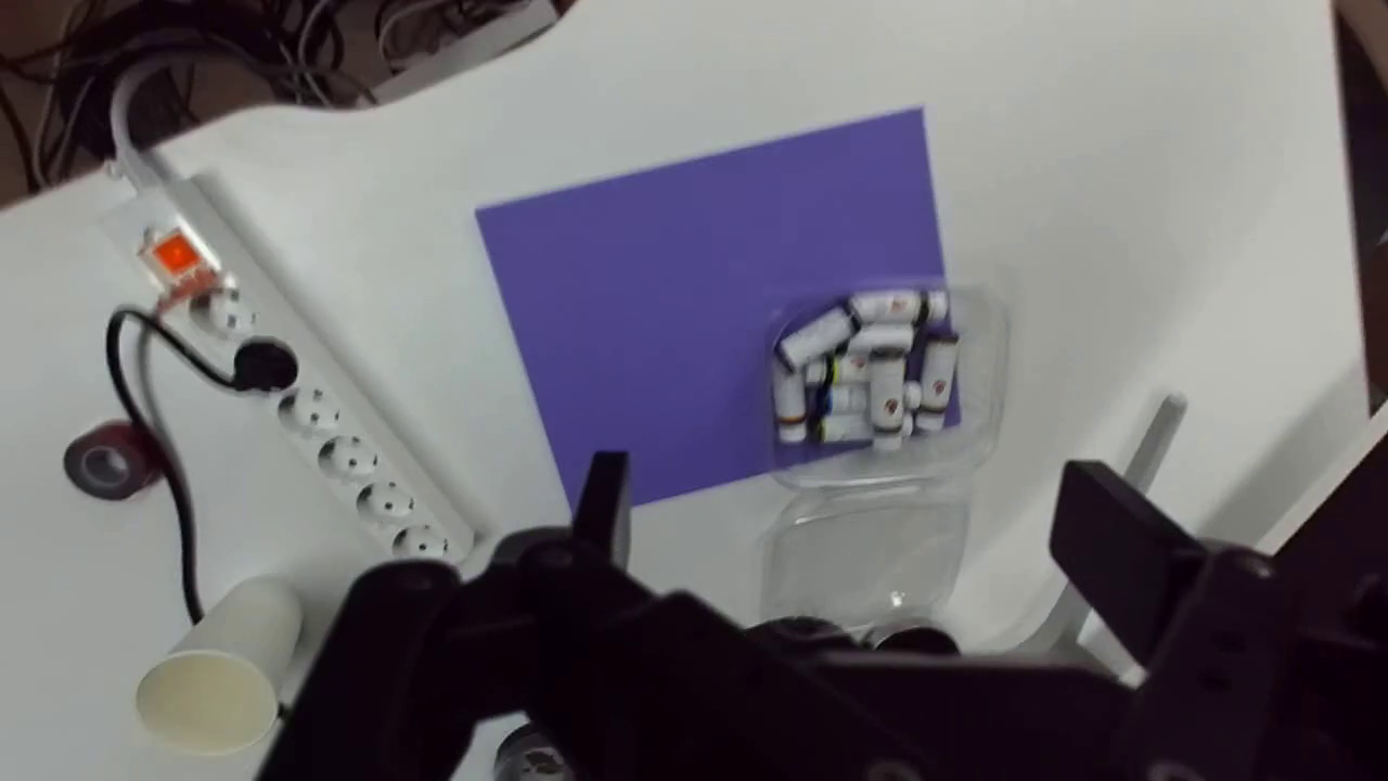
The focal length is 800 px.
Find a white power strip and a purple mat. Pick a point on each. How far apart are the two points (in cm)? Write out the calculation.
White power strip: at (325, 400), depth: about 55.1 cm
Purple mat: at (650, 317), depth: about 58.7 cm
Difference across the image: about 23.0 cm
Depth difference = 58.7 - 55.1 = 3.6 cm
Total distance = sqrt(difference across the image^2 + depth difference^2) = sqrt(23.0^2 + 3.6^2) = 23.3 cm
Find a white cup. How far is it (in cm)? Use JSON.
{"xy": [211, 685], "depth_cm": 54.2}
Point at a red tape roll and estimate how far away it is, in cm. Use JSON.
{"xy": [107, 460], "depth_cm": 55.0}
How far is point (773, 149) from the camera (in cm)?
55.9
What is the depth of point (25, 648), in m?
0.606
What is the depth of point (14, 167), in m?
1.158
